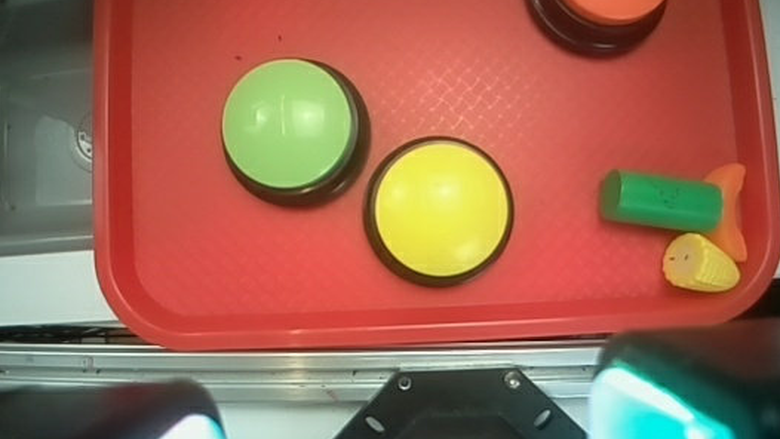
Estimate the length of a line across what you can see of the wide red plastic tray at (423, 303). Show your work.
True size ≈ 41.0 cm
Opposite edges: (95, 111), (771, 111)
Apparent size = 771 - 95 = 676 px
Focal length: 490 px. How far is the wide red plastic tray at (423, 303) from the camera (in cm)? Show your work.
Distance = focal length × true size / apparent size = 490 × 41.0 / 676 = 29.7 cm
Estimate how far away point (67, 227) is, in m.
0.292
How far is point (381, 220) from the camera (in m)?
0.265
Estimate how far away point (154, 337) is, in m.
0.277
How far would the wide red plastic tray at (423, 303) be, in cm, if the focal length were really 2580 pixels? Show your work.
Distance = focal length × true size / apparent size = 2580 × 41.0 / 676 = 156.5 cm
